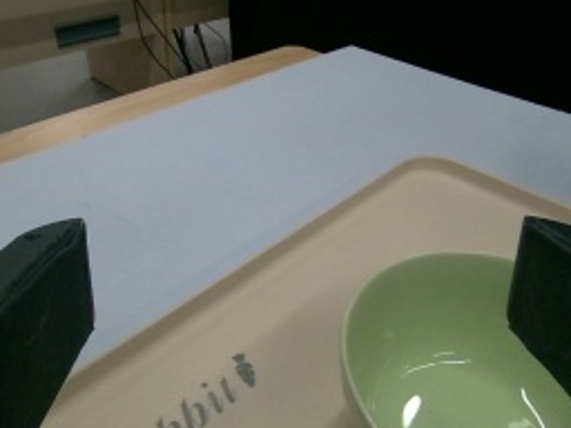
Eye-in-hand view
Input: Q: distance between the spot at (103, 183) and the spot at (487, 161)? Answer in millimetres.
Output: Roughly 321mm.
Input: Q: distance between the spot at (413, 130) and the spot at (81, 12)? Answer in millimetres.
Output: Roughly 1192mm.
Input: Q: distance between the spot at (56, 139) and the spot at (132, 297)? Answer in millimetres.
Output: Roughly 250mm.
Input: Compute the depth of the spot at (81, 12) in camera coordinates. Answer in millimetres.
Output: Around 1309mm.
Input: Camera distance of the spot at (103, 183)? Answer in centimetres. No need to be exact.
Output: It's about 36cm away.
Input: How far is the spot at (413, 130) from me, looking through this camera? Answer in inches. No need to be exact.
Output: Depth: 19in.
